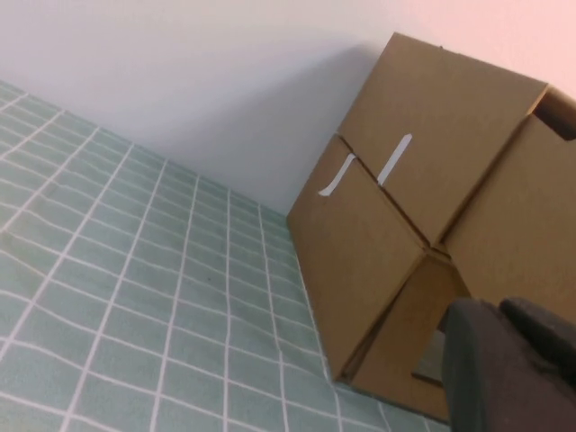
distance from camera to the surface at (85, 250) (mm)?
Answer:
432mm
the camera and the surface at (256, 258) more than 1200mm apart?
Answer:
nope
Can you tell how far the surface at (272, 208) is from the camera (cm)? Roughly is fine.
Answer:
73cm
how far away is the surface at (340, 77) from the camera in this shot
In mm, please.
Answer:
663mm
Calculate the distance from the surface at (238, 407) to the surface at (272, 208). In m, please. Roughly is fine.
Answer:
0.39m
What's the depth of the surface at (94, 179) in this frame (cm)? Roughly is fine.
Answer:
55cm
